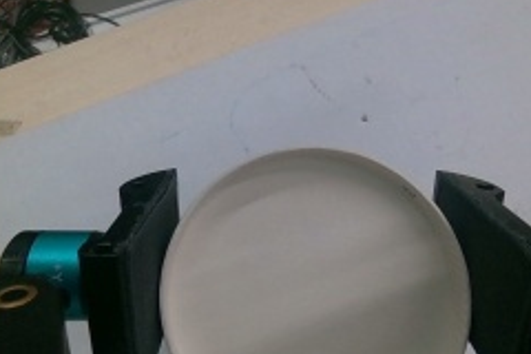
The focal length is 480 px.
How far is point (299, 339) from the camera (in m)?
0.089
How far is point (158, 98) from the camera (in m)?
0.353
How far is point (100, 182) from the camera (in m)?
0.331
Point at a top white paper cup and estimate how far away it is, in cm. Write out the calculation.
Location: (315, 302)
Endpoints: (160, 304), (467, 304)
Span in the image = 467 - 160 = 307 px
Actual span ≈ 5.7 cm
Depth = focal length × actual span / span in the image = 480 × 5.7 / 307 = 8.9 cm
